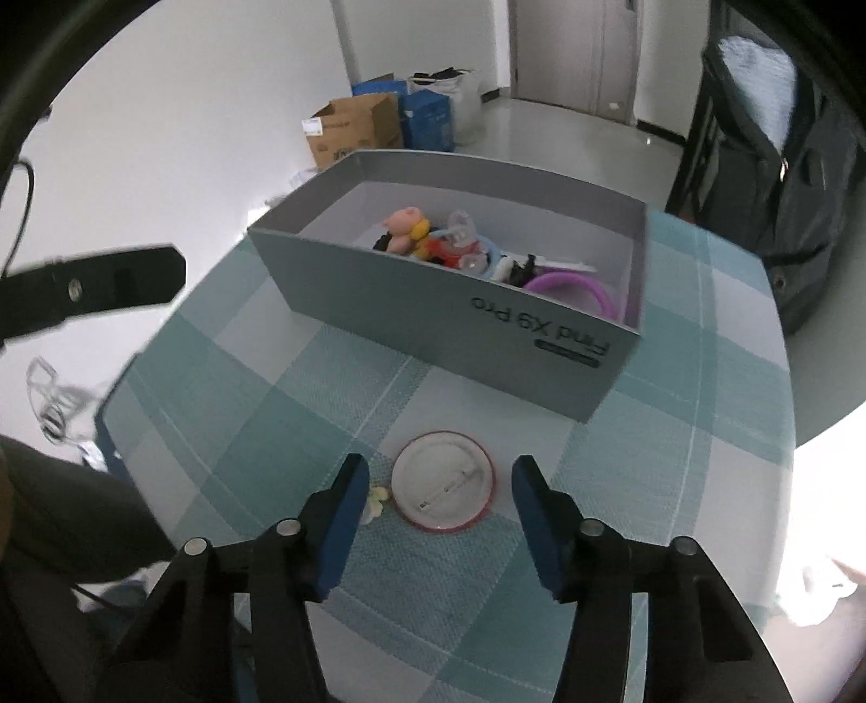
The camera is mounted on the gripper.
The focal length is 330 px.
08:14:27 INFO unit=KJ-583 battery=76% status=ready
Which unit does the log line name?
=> KJ-583
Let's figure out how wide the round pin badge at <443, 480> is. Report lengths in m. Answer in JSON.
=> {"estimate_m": 0.042}
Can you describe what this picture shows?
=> A black two-fingered gripper reaches toward a round pin badge lying face down on a checked tablecloth, with an open grey box of small colourful items behind it.
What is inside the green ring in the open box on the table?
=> The ring at the right of the box is purple, not green.
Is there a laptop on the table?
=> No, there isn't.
